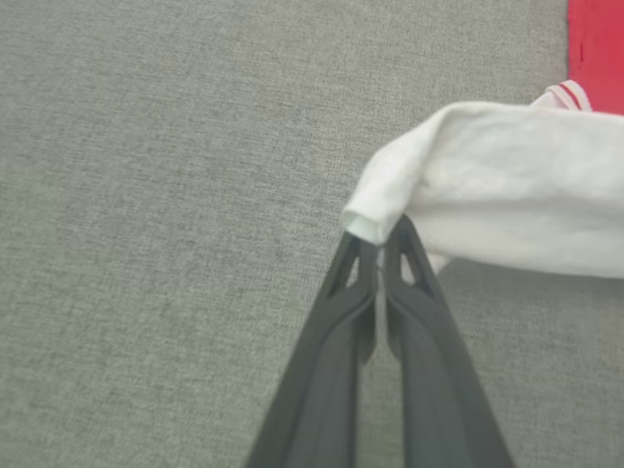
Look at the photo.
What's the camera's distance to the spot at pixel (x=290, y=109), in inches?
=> 7.6 inches
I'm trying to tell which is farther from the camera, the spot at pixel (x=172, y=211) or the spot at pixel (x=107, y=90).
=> the spot at pixel (x=107, y=90)
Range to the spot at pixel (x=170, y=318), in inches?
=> 6.3 inches
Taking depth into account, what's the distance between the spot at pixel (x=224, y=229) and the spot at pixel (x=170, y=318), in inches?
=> 1.4 inches
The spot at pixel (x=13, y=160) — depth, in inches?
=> 7.6 inches
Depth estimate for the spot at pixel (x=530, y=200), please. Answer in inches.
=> 4.5 inches
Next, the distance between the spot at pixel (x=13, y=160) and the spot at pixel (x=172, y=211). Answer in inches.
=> 2.7 inches
